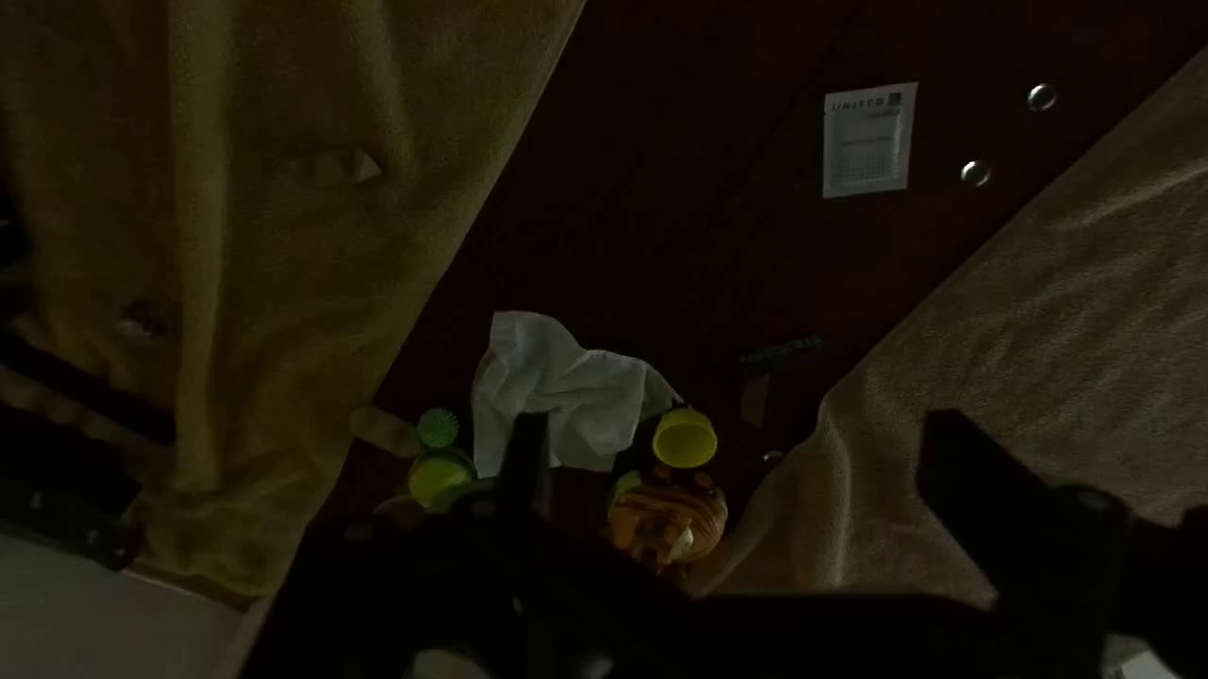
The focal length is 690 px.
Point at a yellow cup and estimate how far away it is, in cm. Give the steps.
Position in the image: (684, 441)
Edges: (653, 432), (717, 444)
Apparent size = sqrt((717 - 653)^2 + (444 - 432)^2) = 65 px
Physical size: about 6.2 cm
Distance from the camera = focal length * physical size / apparent size = 690 * 6.2 / 65 = 65.8 cm
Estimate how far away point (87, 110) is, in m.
0.517
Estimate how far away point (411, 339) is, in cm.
63.1
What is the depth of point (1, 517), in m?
0.668
